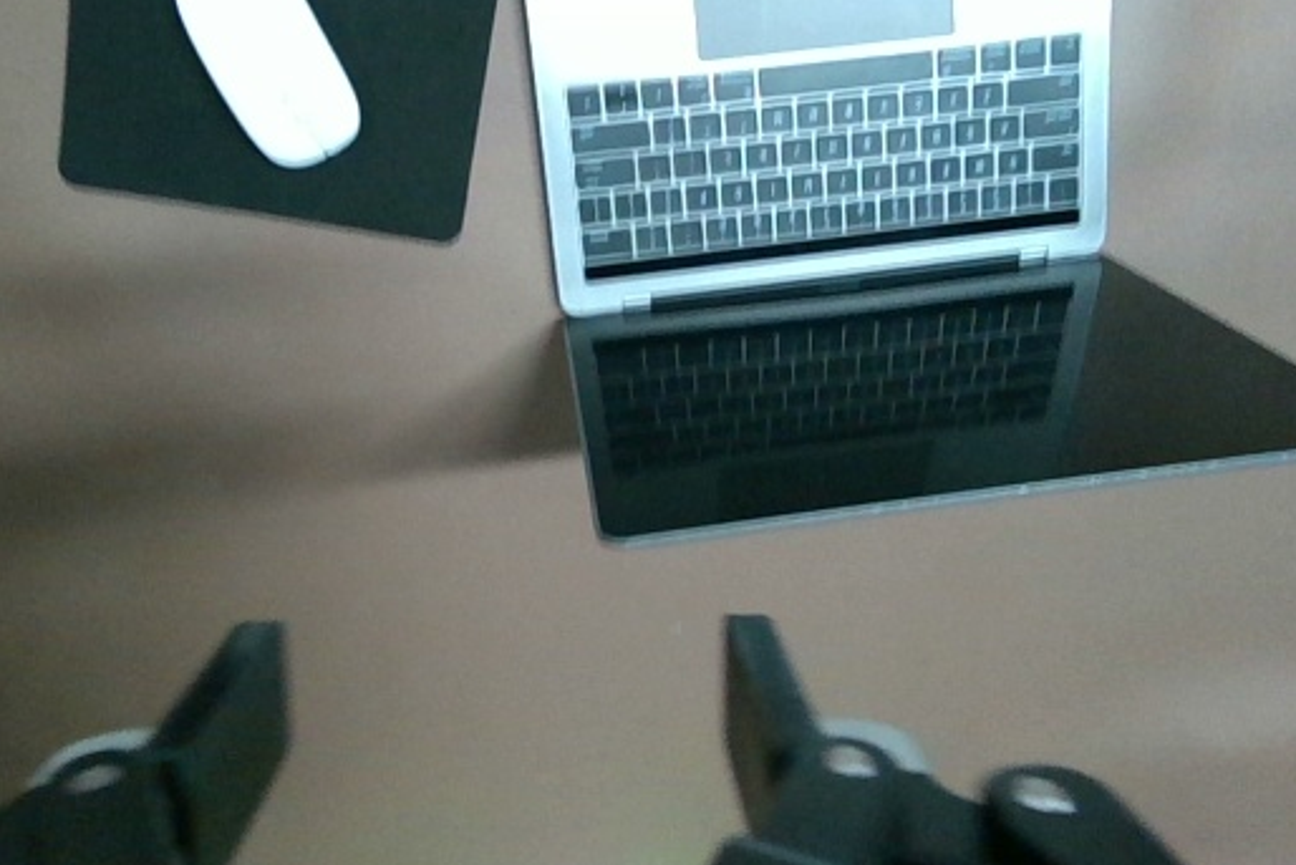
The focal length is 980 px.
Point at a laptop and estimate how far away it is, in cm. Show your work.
Position in the image: (815, 76)
Edge pixels: (539, 106), (1108, 52)
Apparent size = √((1108 - 539)² + (106 - 52)²) = 572 px
True size ≈ 30.0 cm
Distance = focal length · true size / apparent size = 980 · 30.0 / 572 = 51.4 cm
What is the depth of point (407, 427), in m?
0.538
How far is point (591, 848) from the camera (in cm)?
60.9
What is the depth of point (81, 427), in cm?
52.7
